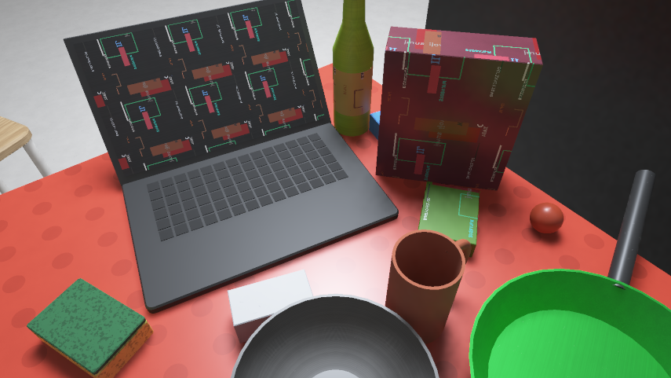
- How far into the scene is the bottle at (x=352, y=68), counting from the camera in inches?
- 24.7 inches
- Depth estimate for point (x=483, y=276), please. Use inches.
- 20.8 inches
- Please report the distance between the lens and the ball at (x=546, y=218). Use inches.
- 21.5 inches
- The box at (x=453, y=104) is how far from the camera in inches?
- 21.3 inches
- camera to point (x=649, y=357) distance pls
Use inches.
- 17.8 inches
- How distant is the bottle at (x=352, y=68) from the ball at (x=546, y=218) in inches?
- 12.8 inches
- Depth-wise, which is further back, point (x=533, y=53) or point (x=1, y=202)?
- Point (x=1, y=202)
